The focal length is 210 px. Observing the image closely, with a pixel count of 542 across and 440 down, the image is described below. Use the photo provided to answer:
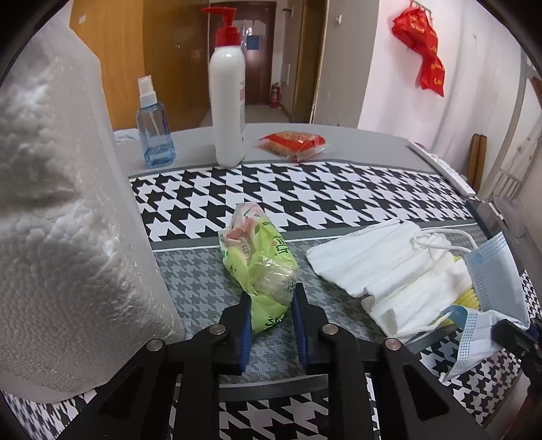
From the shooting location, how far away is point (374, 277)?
0.406ft

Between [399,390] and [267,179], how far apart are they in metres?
0.22

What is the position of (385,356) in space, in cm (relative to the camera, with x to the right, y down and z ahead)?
(4.2, 4.5, 5.9)

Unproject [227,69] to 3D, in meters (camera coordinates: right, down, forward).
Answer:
(-0.045, -0.165, 0.155)

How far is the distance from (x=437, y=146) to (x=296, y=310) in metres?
1.89

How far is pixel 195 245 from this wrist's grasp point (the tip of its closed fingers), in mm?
75

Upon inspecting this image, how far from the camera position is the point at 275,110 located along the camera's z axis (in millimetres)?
2931

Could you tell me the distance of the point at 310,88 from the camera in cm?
204.9

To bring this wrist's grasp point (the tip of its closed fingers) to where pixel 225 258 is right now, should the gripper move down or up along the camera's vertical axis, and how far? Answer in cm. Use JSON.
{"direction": "up", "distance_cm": 2.1}

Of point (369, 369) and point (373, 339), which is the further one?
point (373, 339)

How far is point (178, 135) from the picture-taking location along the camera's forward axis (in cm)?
31.9

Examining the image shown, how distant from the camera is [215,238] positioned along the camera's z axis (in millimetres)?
168

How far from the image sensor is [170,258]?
0.15 metres

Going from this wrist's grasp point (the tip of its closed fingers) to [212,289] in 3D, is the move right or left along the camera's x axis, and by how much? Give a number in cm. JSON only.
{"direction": "left", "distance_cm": 4.1}

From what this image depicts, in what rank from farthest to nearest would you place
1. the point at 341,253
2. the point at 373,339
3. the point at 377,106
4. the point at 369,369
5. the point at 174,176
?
the point at 377,106, the point at 174,176, the point at 341,253, the point at 373,339, the point at 369,369

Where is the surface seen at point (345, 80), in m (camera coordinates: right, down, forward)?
(0.506, -1.072, 1.084)

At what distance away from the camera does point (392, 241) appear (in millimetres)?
152

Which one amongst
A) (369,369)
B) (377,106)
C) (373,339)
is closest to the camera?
(369,369)

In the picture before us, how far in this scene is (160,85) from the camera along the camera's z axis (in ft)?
3.22

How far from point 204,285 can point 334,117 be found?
1.64 metres

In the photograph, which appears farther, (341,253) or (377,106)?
(377,106)

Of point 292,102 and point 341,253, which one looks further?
point 292,102

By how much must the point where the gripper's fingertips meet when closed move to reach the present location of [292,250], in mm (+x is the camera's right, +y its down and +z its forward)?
(16, -23, 34)

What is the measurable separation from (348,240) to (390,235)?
1.59 inches

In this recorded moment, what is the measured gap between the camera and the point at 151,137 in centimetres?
21.7

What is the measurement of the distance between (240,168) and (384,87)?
1249mm

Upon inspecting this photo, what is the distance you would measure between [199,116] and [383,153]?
2699 mm
